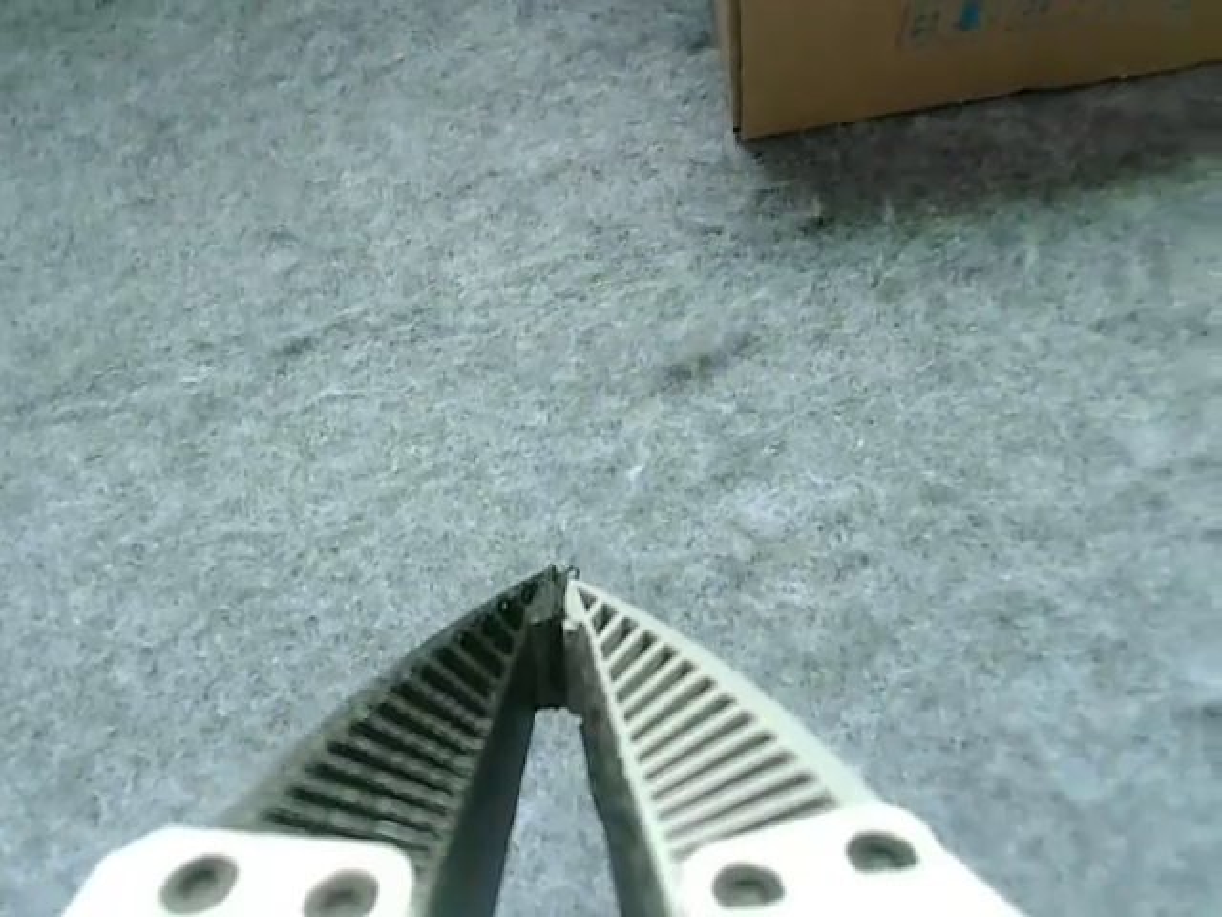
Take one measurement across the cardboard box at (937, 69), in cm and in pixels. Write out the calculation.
True size: about 10.2 cm
Opposite edges: (728, 69), (1177, 69)
Size in the image = 1177 - 728 = 449 px
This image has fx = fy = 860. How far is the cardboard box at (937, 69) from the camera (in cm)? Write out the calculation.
Distance from the camera = focal length * true size / size in the image = 860 * 10.2 / 449 = 19.5 cm
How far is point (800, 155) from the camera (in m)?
0.201
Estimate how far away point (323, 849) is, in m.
0.074
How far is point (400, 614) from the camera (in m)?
0.177
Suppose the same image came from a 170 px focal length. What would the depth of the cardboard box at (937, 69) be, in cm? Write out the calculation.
Distance from the camera = focal length * true size / size in the image = 170 * 10.2 / 449 = 3.9 cm
